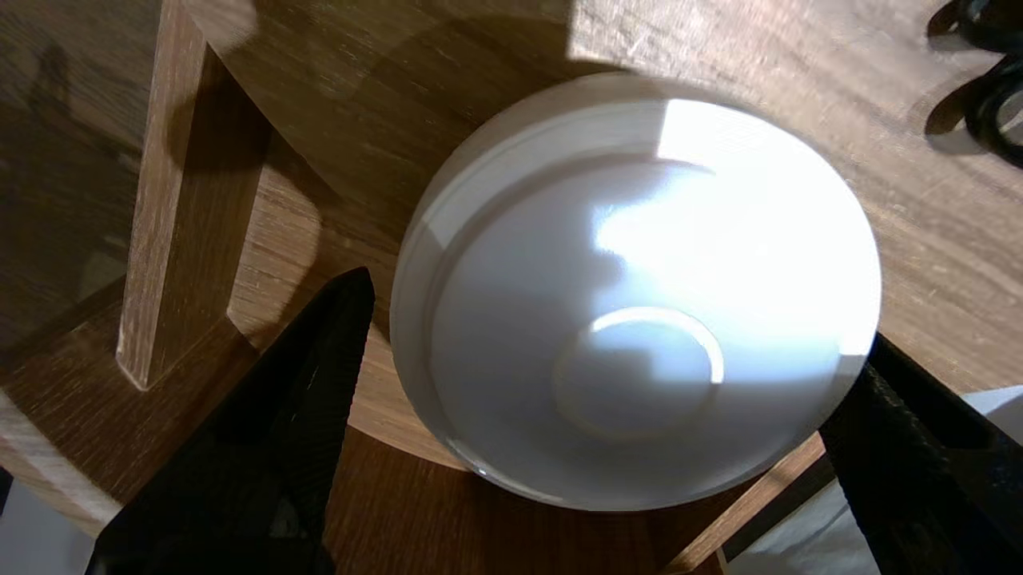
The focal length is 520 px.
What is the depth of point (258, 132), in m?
0.215
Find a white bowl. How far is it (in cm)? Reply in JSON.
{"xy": [637, 296], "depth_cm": 6.7}
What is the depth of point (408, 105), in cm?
11.9
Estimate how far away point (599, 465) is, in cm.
8.2
